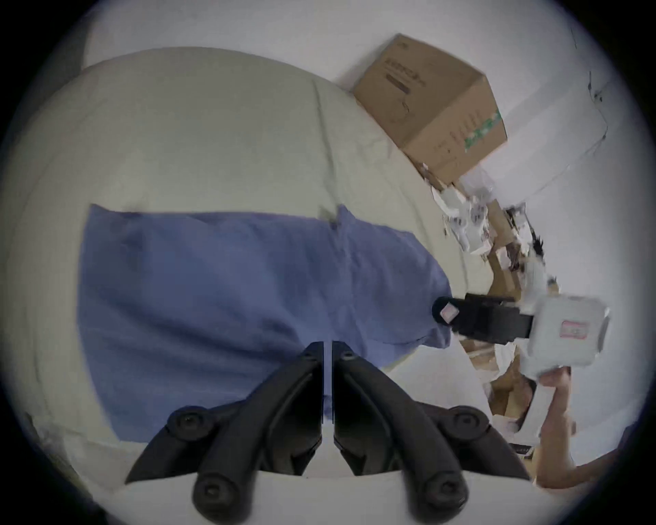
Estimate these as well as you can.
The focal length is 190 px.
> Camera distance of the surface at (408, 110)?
It's about 59.6 cm away.
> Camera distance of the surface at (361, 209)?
It's about 29.5 cm away.
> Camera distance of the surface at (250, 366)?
It's about 12.7 cm away.
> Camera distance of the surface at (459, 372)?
It's about 26.8 cm away.
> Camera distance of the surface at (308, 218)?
It's about 22.1 cm away.
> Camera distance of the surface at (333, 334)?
It's about 17.5 cm away.
